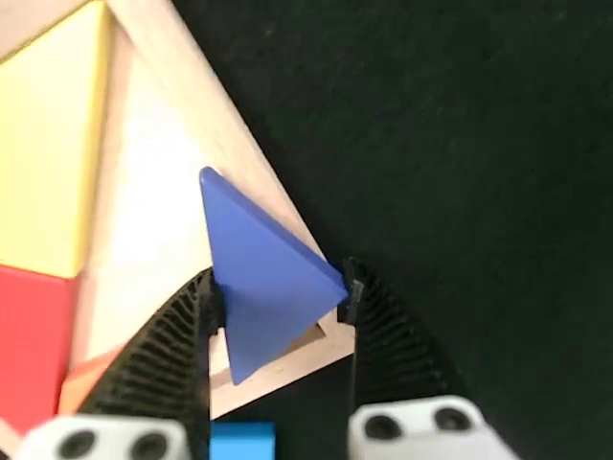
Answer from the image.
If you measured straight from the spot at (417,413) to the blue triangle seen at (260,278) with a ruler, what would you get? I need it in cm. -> approx 5.3 cm
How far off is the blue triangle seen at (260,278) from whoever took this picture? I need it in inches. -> Its depth is about 4.5 in.
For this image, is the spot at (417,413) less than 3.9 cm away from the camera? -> no
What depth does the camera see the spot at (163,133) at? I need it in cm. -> About 11.4 cm.
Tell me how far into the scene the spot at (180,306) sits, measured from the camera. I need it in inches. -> The depth is 4.2 in.
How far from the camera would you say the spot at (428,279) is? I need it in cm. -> It's roughly 13.3 cm from the lens.
